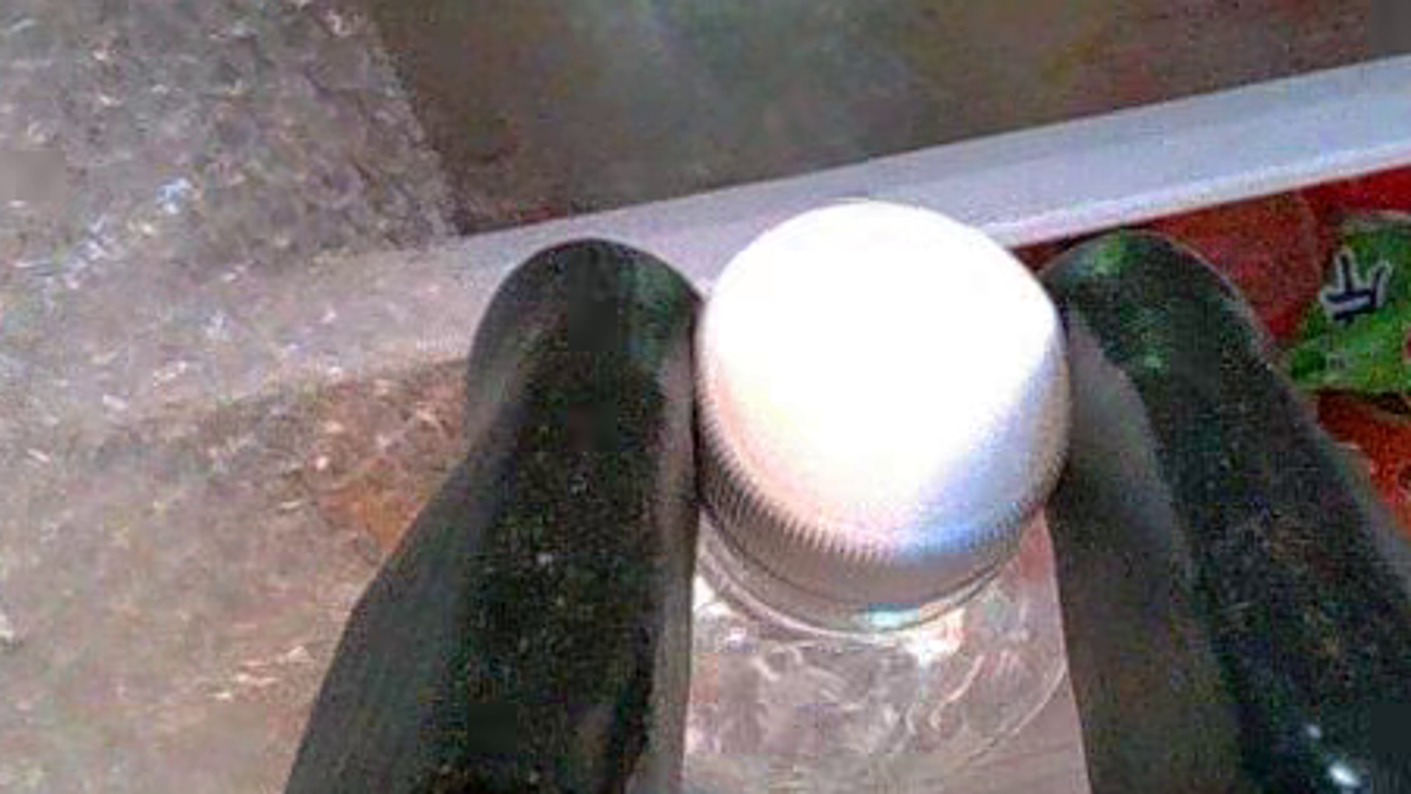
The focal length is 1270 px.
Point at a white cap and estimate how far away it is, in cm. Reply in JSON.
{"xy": [882, 375], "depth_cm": 8.7}
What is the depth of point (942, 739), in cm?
11.4
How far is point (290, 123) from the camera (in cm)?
19.7
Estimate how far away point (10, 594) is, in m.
0.171
